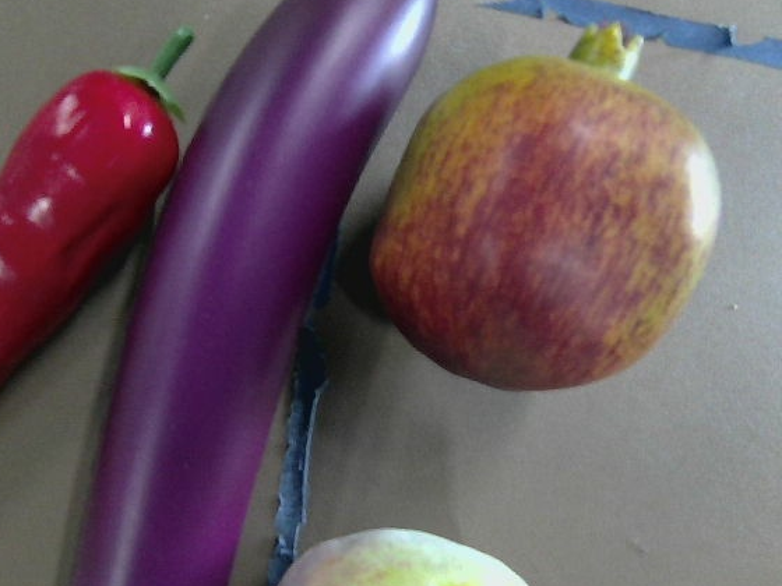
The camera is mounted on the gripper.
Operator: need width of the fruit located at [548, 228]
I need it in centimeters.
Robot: approximately 7.4cm
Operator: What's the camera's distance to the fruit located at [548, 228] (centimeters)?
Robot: approximately 12.2cm
